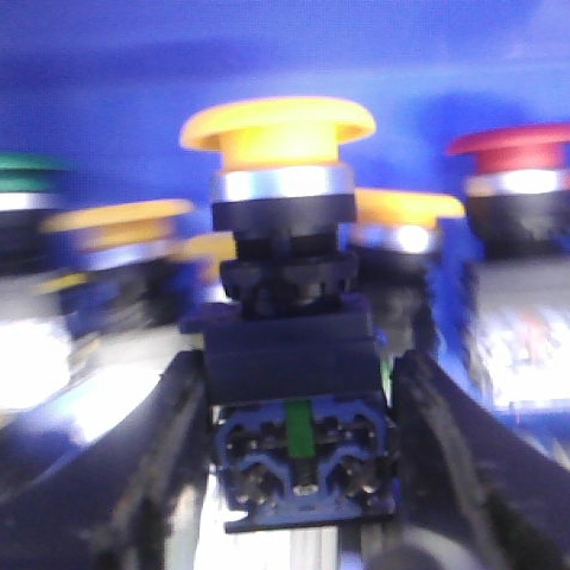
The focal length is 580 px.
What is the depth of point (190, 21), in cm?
15.1
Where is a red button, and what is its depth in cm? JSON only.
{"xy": [532, 145], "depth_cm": 16.0}
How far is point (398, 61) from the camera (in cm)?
18.4
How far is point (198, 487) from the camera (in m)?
0.107
